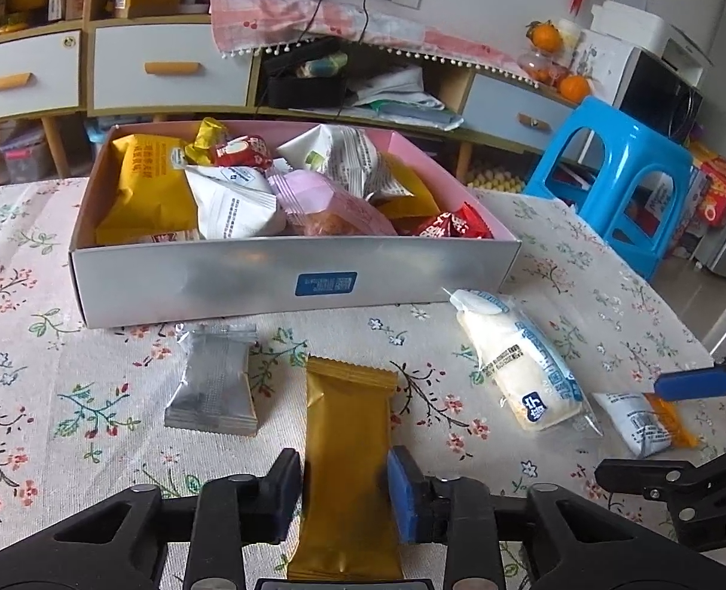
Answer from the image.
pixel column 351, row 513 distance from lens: 12.8 cm.
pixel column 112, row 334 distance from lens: 19.7 cm.
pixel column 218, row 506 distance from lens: 7.9 cm.
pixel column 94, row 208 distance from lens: 21.6 cm.
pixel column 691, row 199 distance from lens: 132.9 cm.
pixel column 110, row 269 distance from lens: 17.7 cm.
